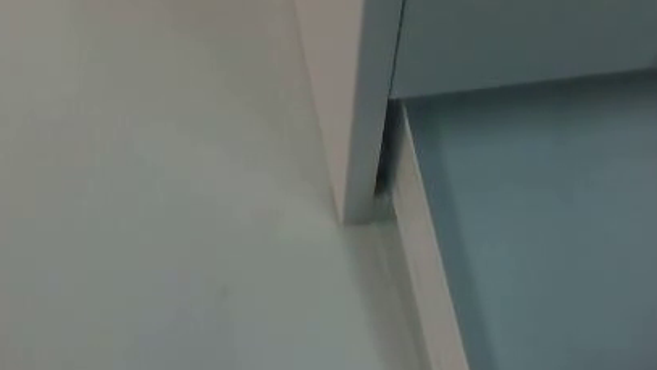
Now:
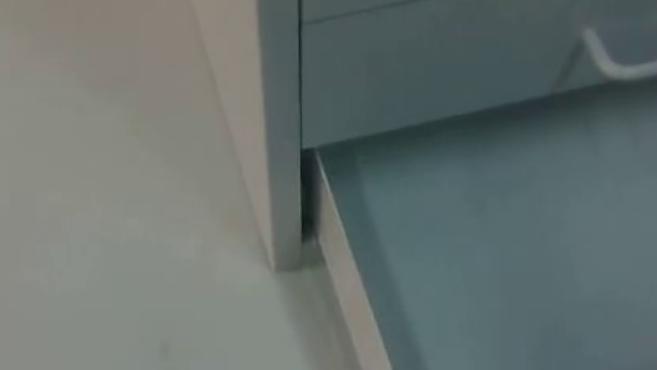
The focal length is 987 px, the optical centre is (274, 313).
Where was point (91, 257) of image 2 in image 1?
[161, 191]
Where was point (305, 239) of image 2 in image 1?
[378, 194]
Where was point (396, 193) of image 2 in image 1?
[475, 155]
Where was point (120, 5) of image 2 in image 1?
out of view
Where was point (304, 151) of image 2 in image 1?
[391, 101]
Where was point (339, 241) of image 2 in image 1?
[416, 197]
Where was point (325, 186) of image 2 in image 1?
[407, 140]
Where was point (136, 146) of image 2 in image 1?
[215, 84]
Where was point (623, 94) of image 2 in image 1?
out of view
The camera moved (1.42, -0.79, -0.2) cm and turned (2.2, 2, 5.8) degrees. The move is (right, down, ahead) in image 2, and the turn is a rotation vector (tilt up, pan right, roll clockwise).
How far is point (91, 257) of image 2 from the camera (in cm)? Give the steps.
In image 1: (161, 191)
Lens distortion: small
With the camera's turn undone = (161, 191) rotated by (-2.2, -2, -5.8) degrees = (117, 243)
Parallax in x = 117 - 91 = 26 px
Pixels from centre = 117 - 274 = -157 px
Depth = (focal length * move right - pixels from centre * move ahead) / parallax = (987 * 1.42 - (-157) * (-0.2)) / 26 = (1401.54 - 31.4) / 26 = 1370.14 / 26 = 52.7 cm
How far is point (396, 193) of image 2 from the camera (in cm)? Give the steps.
In image 1: (475, 155)
Lens distortion: small
With the camera's turn undone = (475, 155) rotated by (-2.2, -2, -5.8) degrees = (424, 177)
Parallax in x = 424 - 396 = 28 px
Pixels from centre = 424 - 274 = 150 px
Depth = (focal length * move right - pixels from centre * move ahead) / parallax = (987 * 1.42 - 150 * (-0.2)) / 28 = (1401.54 - (-30)) / 28 = 1431.54 / 28 = 51.1 cm
